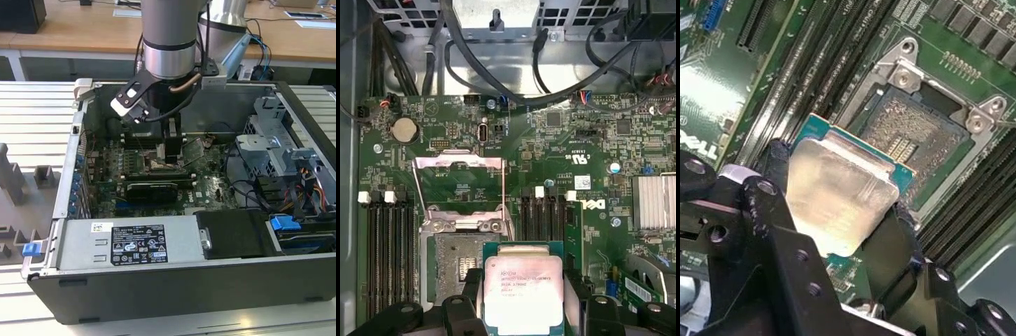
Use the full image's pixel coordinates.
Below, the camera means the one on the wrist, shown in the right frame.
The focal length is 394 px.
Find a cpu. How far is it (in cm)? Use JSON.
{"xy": [841, 191], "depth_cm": 14.8}
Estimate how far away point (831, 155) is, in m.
0.138
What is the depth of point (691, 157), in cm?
10.7
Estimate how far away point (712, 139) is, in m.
0.215
